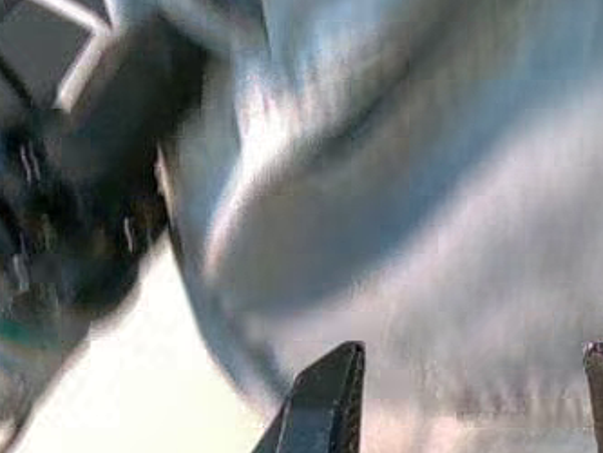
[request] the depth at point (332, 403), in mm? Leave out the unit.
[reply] 86
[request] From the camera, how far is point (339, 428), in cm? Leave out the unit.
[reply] 8.2
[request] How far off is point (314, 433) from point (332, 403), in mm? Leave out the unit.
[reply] 6
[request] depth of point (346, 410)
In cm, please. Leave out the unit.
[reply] 8.7
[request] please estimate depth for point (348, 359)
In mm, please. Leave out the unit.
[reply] 100
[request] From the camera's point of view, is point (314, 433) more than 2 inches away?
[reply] yes
